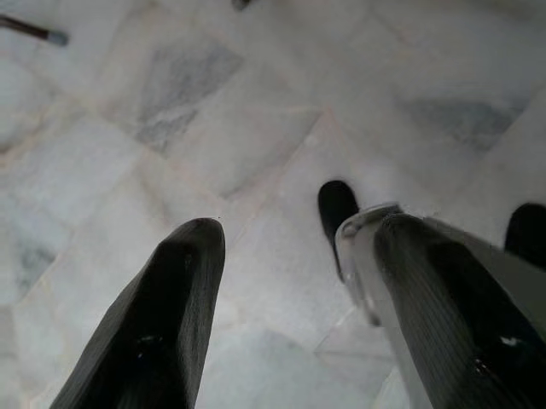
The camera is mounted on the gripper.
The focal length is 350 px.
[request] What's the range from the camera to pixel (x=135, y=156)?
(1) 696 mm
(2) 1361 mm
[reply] 1
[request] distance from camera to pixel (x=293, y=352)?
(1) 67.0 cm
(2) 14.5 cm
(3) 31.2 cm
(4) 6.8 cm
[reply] 1
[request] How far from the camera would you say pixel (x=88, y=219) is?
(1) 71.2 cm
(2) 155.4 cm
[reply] 1
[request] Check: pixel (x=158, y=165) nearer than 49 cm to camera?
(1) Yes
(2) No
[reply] 2
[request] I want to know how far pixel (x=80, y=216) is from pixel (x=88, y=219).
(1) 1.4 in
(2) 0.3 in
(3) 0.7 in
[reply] 3
